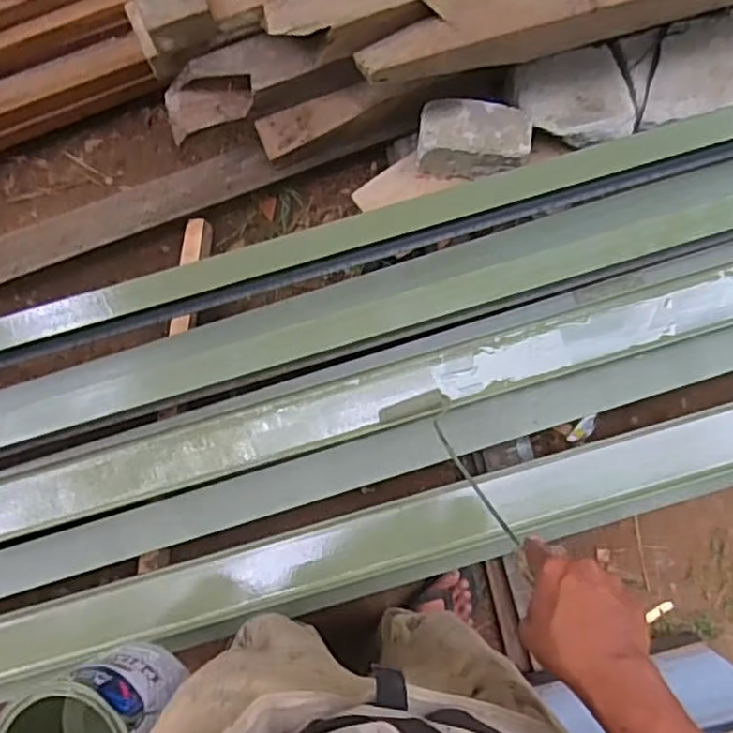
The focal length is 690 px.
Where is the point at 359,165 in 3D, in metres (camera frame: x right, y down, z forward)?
(-0.014, -0.410, 1.413)

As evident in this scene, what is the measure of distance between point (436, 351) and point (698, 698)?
0.74 m

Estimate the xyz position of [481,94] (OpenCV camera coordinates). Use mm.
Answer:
(218, -516, 1314)

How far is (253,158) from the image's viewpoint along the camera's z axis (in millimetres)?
1358

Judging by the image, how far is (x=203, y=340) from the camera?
3.861 feet

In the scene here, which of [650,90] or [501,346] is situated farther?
[650,90]

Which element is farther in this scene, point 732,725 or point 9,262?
point 9,262

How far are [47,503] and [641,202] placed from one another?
1076 millimetres

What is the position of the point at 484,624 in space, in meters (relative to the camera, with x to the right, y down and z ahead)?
(0.216, 0.474, 1.272)

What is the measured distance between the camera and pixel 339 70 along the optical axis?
121.0 cm

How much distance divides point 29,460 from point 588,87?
1199 millimetres

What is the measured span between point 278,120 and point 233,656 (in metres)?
0.94

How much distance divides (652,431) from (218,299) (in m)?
0.74

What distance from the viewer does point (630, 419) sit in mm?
1282

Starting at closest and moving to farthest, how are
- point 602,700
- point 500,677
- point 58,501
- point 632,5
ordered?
point 602,700
point 500,677
point 632,5
point 58,501

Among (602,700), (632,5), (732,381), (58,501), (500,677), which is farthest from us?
(732,381)

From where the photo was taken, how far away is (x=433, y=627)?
870mm

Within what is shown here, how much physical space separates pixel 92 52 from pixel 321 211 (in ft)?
1.80

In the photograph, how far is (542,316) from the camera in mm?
1108

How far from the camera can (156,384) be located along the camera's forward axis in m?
1.14

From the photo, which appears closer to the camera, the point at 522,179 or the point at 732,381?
the point at 522,179

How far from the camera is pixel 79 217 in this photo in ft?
4.45

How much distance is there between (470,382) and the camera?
3.560ft
